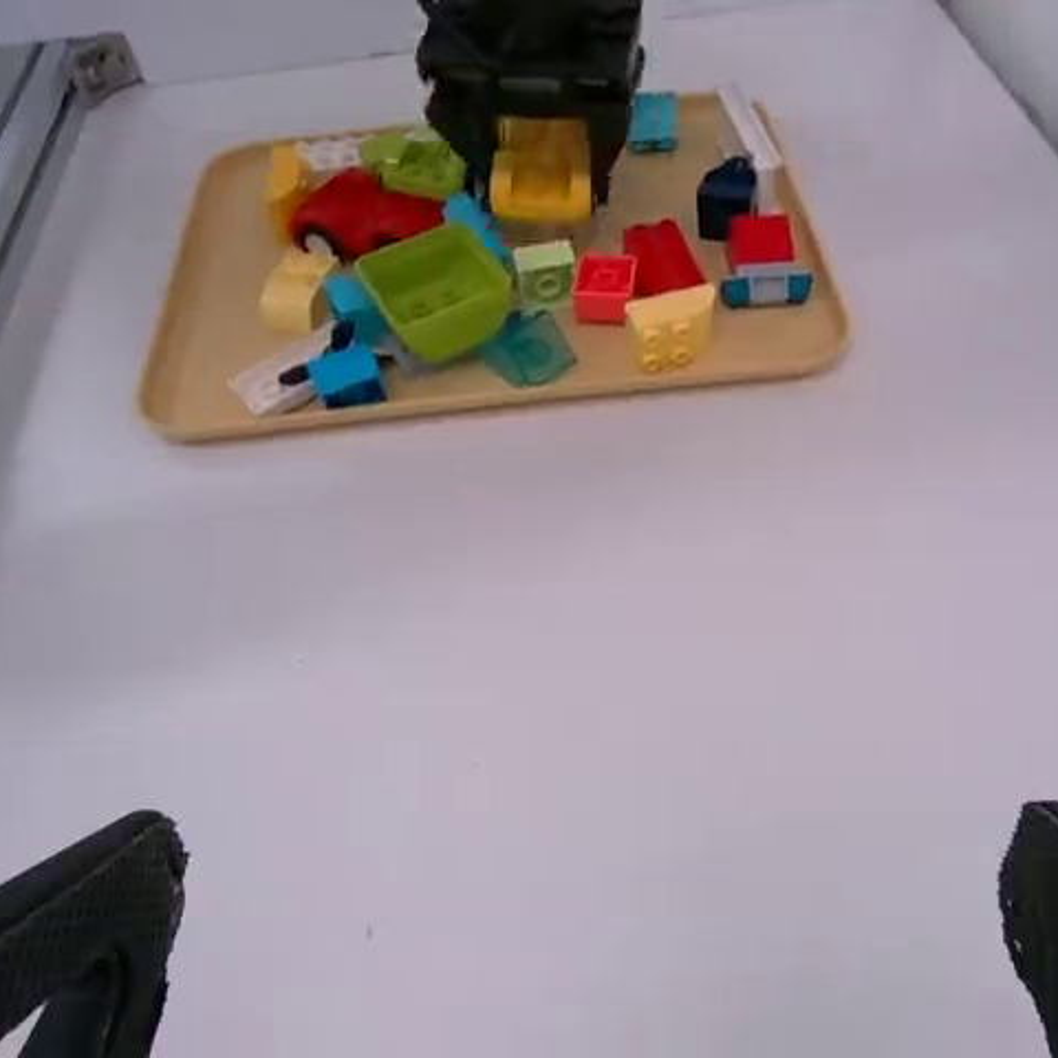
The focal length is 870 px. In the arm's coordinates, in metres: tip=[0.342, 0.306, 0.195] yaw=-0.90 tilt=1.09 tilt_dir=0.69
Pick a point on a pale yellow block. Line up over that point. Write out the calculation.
Pale yellow block: at (671, 325)
Spot straight below the gripper: below the image
Offset right in the image ≈ 0.030 m
Offset up in the image ≈ 0.317 m
Image right, in the arm's axes = (cos(yaw), sin(yaw)) = (cos(-0.90), sin(-0.90)) = (0.622, -0.783)
Image up, in the arm's axes = (-sin(yaw), cos(yaw)) = (0.783, 0.622)
Move = offset right × image right + offset up × image up = 0.030 × (0.622, -0.783) + 0.317 × (0.783, 0.622) = (0.267, 0.174) m
Target = tip + move = (0.342, 0.306) + (0.267, 0.174) = (0.609, 0.480) m
Length of the move = √(0.267² + 0.174²) = 0.319 m
Lined up before moving (within 0.02 m)? 0.319 ≥ 0.02, so no
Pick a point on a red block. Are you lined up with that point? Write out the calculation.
Red block: at (666, 265)
Spot straight below the gripper: below the image
Offset right in the image ≈ 0.031 m
Offset up in the image ≈ 0.371 m
Image right, in the arm's axes = (cos(yaw), sin(yaw)) = (cos(-0.90), sin(-0.90)) = (0.622, -0.783)
Image up, in the arm's axes = (-sin(yaw), cos(yaw)) = (0.783, 0.622)
Move = offset right × image right + offset up × image up = 0.031 × (0.622, -0.783) + 0.371 × (0.783, 0.622) = (0.310, 0.206) m
Target = tip + move = (0.342, 0.306) + (0.310, 0.206) = (0.652, 0.512) m
Length of the move = √(0.310² + 0.206²) = 0.372 m
Lined up (within 0.02 m)? 0.372 ≥ 0.02, so no
